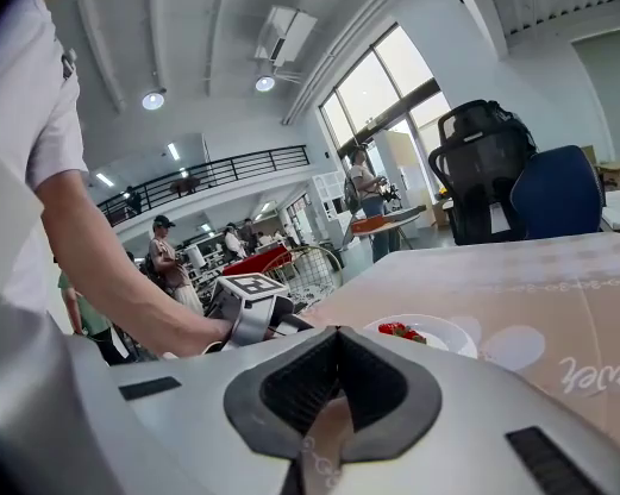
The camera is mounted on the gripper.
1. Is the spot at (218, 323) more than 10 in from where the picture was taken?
No
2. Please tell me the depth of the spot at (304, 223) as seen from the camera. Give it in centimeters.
Somewhere near 657.5 cm.
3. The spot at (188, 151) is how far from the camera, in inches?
189.6 in from the camera.
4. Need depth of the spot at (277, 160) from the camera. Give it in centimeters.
About 565.0 cm.
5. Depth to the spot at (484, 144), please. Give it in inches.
That's 20.5 in.
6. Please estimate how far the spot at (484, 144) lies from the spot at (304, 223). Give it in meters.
I'd say 6.154 m.
